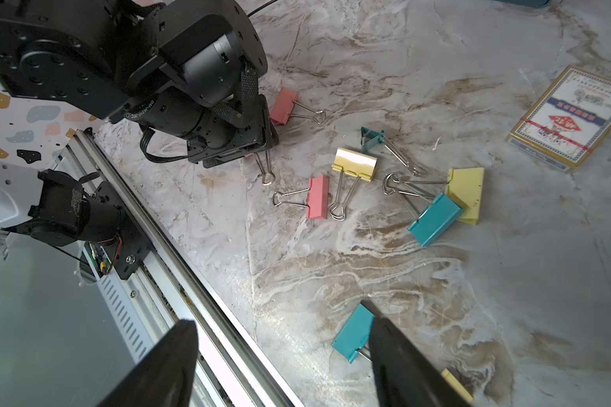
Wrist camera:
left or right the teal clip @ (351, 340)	Right.
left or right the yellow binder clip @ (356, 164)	Right.
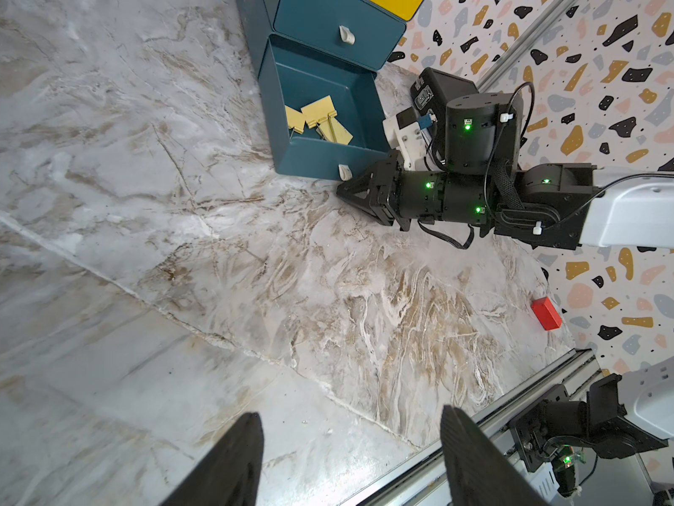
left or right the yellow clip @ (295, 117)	Left.
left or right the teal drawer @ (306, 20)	Left.
